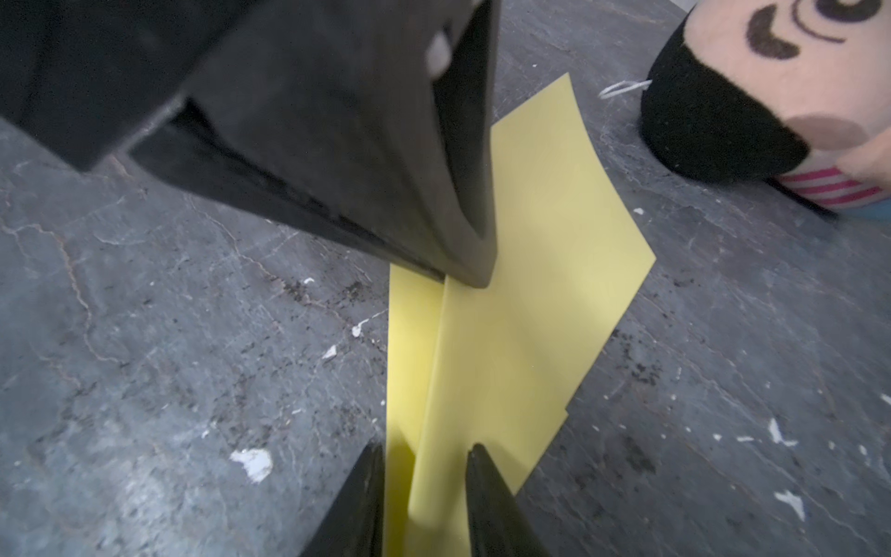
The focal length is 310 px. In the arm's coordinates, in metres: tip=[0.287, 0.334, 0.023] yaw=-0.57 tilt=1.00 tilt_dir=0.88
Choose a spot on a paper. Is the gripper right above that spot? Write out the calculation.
Paper: pixel (592, 242)
Going straight down, the gripper lands at: (423, 458)
Gap right in the image ≈ 0.081 m
Gap up in the image ≈ 0.083 m
Image right, in the arm's axes = (cos(yaw), sin(yaw)) = (cos(-0.57), sin(-0.57)) = (0.842, -0.540)
Image up, in the arm's axes = (-sin(yaw), cos(yaw)) = (0.540, 0.842)
Move = gap right × image right + gap up × image up = 0.081 × (0.842, -0.540) + 0.083 × (0.540, 0.842) = (0.113, 0.026) m
Goal = tip + move = (0.287, 0.334) + (0.113, 0.026) = (0.400, 0.360) m
Length of the move = √(0.113² + 0.026²) = 0.116 m
Lined up (within 0.02 m)? 0.116 ≥ 0.02, so no
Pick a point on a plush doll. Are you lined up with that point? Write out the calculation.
Plush doll: pixel (768, 93)
Going straight down, the gripper lands at: (423, 458)
Gap right in the image ≈ 0.153 m
Gap up in the image ≈ 0.135 m
Image right, in the arm's axes = (cos(yaw), sin(yaw)) = (cos(-0.57), sin(-0.57)) = (0.842, -0.540)
Image up, in the arm's axes = (-sin(yaw), cos(yaw)) = (0.540, 0.842)
Move = gap right × image right + gap up × image up = 0.153 × (0.842, -0.540) + 0.135 × (0.540, 0.842) = (0.202, 0.031) m
Goal = tip + move = (0.287, 0.334) + (0.202, 0.031) = (0.489, 0.365) m
Length of the move = √(0.202² + 0.031²) = 0.204 m
Lined up (within 0.02 m)? 0.204 ≥ 0.02, so no
